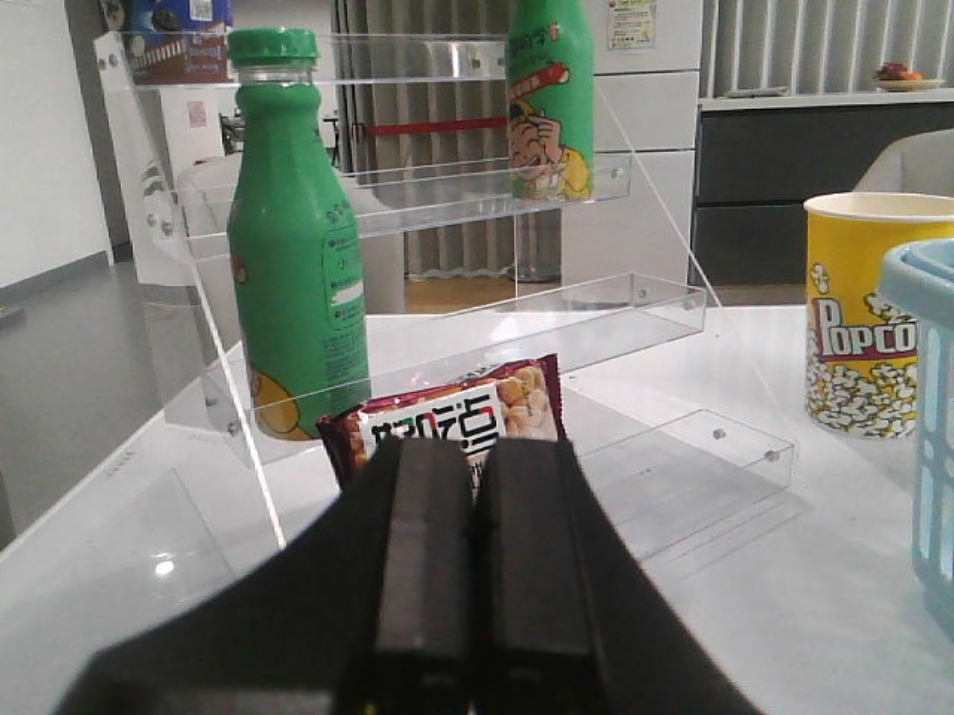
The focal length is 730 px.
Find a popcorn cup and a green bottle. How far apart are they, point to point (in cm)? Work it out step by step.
Popcorn cup: at (865, 319), depth ≈ 54.3 cm
Green bottle: at (300, 253), depth ≈ 35.8 cm
Offset across the image ≈ 37.3 cm
Depth offset = 54.3 − 35.8 = 18.5 cm
Straight-line distance = √(offset across the image² + depth offset²) = √(37.3² + 18.5²) = 41.6 cm
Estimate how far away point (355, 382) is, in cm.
38.6
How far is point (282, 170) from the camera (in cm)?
35.4
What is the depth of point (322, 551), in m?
0.081
